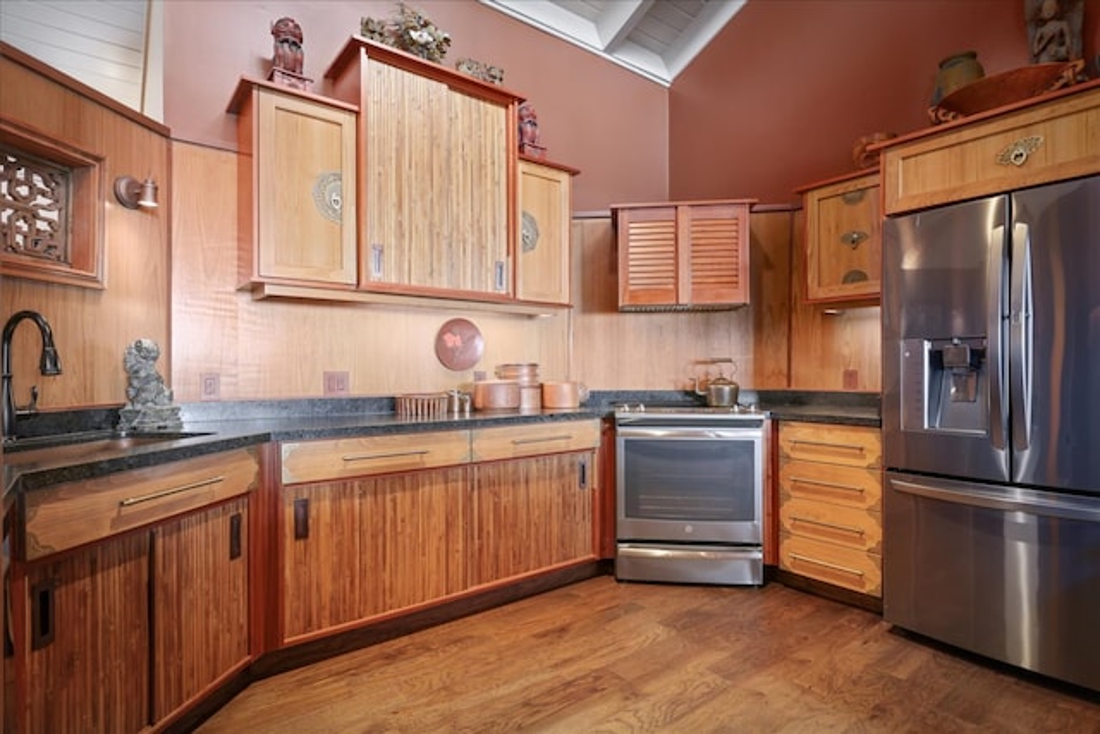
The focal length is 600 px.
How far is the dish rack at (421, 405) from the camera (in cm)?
290.6
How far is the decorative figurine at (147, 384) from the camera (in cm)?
223.4
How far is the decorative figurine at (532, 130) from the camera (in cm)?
333.6
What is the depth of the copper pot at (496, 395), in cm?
319.9
